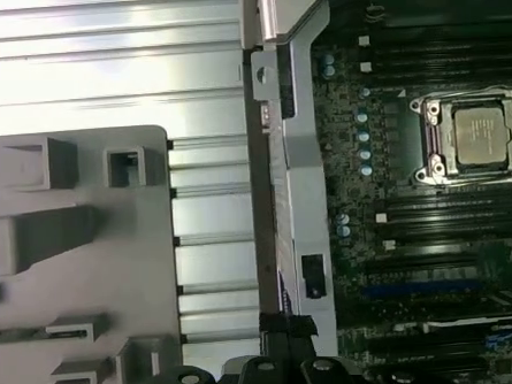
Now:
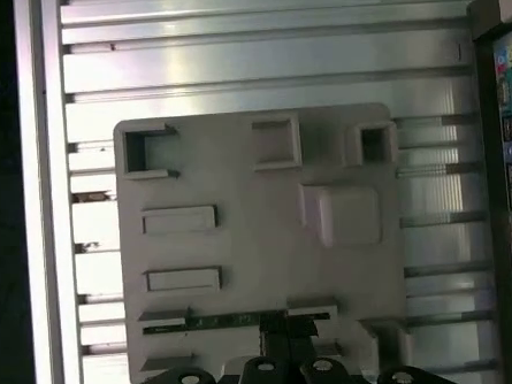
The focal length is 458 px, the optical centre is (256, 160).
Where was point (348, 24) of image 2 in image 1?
[129, 48]
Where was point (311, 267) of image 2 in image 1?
[82, 285]
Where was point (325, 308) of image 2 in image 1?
[83, 326]
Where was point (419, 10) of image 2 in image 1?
[200, 34]
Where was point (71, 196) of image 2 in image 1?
out of view
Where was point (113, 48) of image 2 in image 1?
out of view
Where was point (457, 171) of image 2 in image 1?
[233, 192]
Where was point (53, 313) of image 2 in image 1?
out of view
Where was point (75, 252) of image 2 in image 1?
out of view
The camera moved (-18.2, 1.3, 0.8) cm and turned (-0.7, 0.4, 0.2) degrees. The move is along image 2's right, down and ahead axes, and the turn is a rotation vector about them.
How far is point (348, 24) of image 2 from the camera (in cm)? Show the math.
In image 1: (129, 48)
Lens distortion: small
Without the rotation = (129, 48) rotated by (0.7, -0.4, -0.2) degrees = (125, 42)
Disparity in x = 125 - 348 = -223 px
Pixels from centre = 125 - 256 = -131 px
Depth = (focal length * move right - pixels from centre * move ahead) / disparity = (458 * (-18.2) - (-131) * 0.8) / (-223) = (-8335.6 - (-104.8)) / (-223) = -8230.8 / (-223) = 36.9 cm
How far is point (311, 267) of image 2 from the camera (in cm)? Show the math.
In image 1: (82, 285)
Lens distortion: small
Without the rotation = (82, 285) rotated by (0.7, -0.4, -0.2) degrees = (79, 280)
Disparity in x = 79 - 311 = -232 px
Pixels from centre = 79 - 256 = -177 px
Depth = (focal length * move right - pixels from centre * move ahead) / disparity = (458 * (-18.2) - (-177) * 0.8) / (-232) = (-8335.6 - (-141.6)) / (-232) = -8194 / (-232) = 35.3 cm
